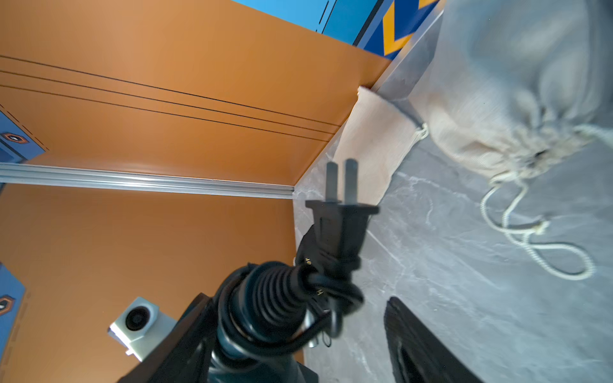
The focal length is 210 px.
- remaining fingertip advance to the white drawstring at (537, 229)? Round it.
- 0.11 meters
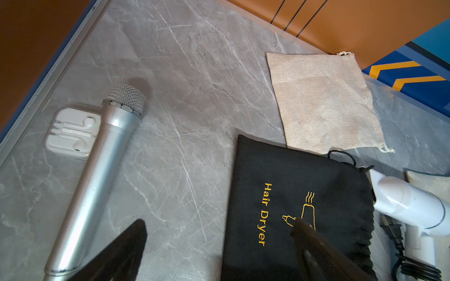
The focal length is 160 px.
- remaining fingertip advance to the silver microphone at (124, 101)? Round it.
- 0.14 meters
